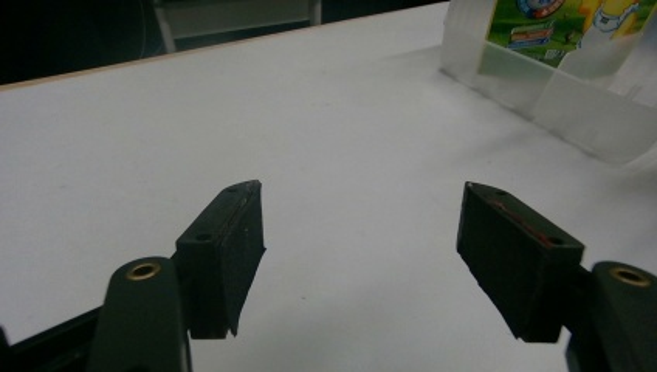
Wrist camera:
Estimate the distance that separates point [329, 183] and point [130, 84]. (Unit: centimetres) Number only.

24.8

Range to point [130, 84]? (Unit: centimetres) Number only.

34.3

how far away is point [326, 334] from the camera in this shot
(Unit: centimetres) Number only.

16.7

